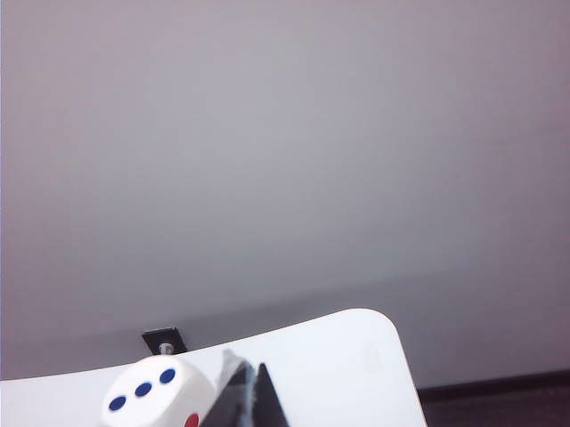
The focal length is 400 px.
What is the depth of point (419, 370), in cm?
105.1
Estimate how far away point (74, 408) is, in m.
0.487
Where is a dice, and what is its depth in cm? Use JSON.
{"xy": [161, 395], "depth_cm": 37.0}
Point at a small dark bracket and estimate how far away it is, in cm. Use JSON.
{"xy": [162, 340], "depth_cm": 99.4}
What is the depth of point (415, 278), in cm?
89.5
